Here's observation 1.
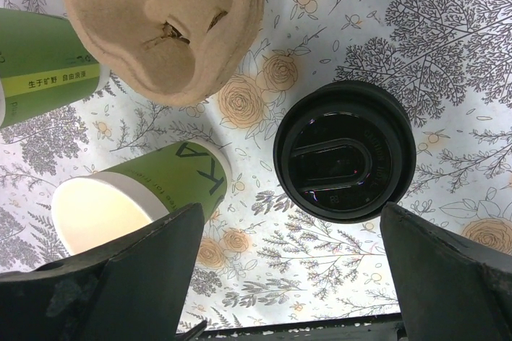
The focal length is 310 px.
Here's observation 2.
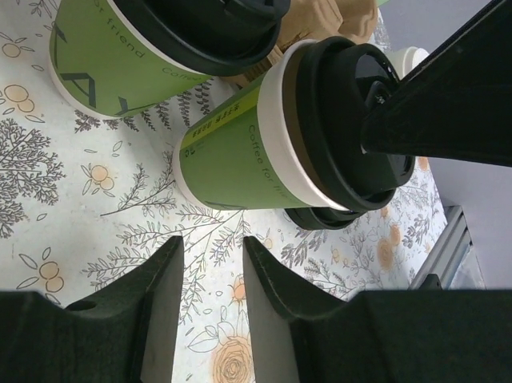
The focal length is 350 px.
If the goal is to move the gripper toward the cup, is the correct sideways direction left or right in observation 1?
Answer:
left
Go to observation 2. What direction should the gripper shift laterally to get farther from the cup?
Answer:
right
